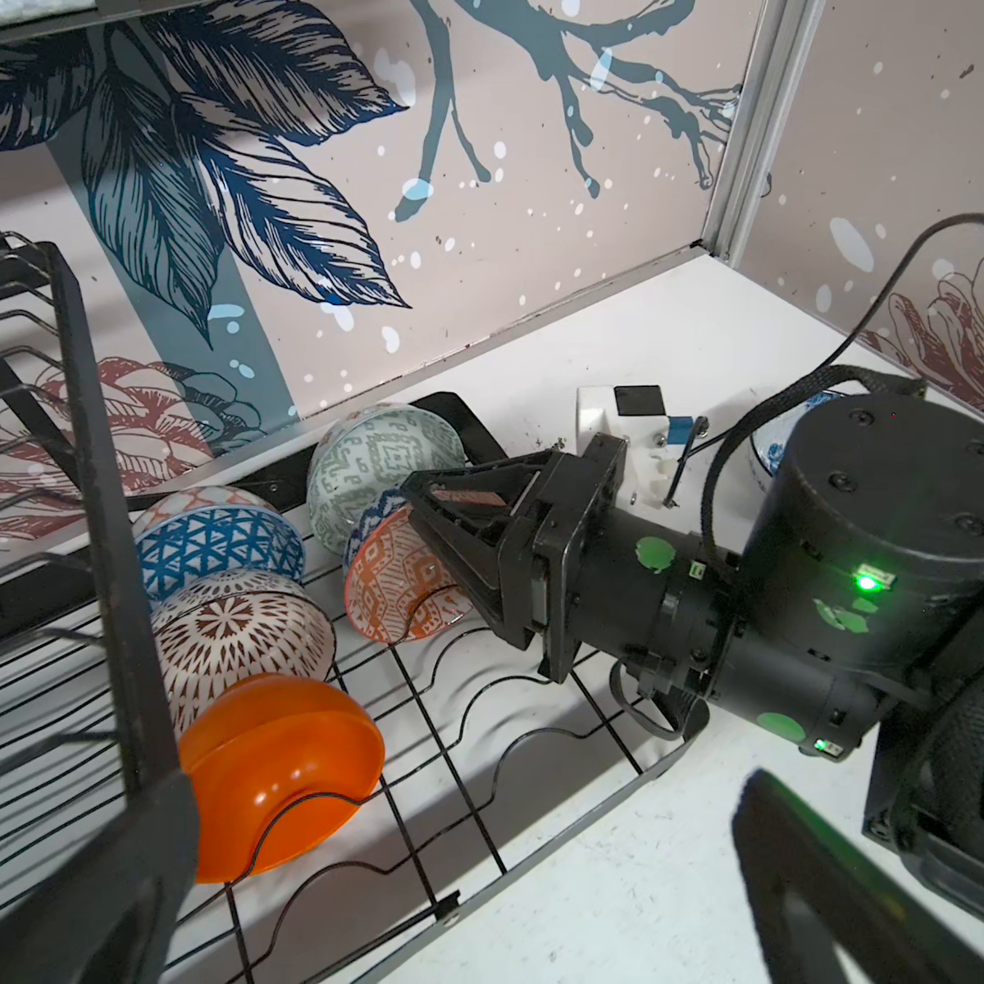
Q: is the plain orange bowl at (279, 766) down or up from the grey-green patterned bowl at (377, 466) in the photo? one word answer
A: down
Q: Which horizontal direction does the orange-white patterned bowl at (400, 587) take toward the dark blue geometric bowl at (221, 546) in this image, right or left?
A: left
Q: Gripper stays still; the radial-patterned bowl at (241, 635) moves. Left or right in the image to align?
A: right
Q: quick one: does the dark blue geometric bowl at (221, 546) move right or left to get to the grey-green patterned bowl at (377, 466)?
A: right
